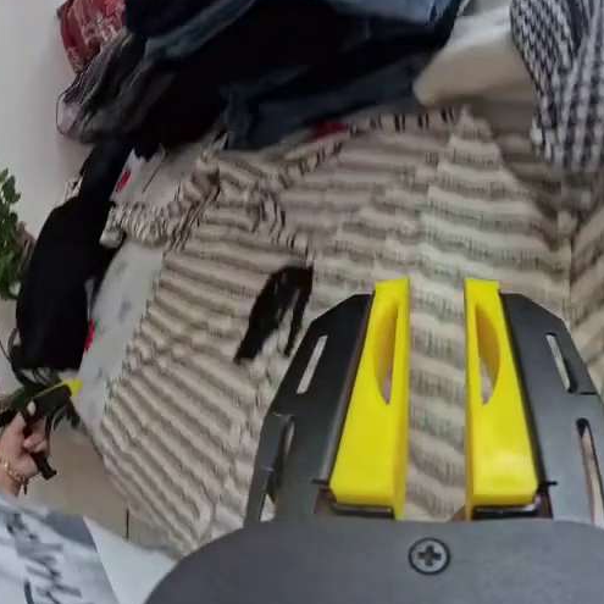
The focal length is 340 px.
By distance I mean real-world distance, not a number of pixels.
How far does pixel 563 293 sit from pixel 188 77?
0.465 meters

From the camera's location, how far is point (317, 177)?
389mm

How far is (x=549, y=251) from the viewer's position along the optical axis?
20.5cm

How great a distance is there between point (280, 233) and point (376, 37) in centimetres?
23.2

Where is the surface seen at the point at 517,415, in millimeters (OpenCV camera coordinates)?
(45, 26, 61)

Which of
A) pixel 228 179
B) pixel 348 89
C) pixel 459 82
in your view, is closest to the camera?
pixel 459 82

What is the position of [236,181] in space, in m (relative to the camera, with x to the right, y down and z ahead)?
(-0.103, -0.172, 0.494)

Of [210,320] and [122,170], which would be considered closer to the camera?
[210,320]

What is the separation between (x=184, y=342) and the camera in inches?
17.25

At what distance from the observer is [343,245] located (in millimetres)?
328

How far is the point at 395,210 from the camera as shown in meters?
0.305

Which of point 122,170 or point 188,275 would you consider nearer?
point 188,275

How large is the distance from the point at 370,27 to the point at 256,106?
0.723ft

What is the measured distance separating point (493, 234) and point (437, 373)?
12.1 centimetres

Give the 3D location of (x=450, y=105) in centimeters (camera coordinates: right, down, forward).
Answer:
(14.6, -21.4, 30.7)

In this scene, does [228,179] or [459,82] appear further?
[228,179]

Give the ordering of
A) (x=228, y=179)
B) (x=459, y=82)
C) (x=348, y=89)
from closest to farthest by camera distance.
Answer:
(x=459, y=82) < (x=348, y=89) < (x=228, y=179)

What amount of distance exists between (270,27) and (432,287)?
28.8 cm

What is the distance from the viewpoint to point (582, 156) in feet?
0.490

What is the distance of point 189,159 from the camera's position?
25.03 inches

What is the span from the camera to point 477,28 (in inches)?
9.21

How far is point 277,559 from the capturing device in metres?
0.048

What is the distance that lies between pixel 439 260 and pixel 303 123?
296 millimetres
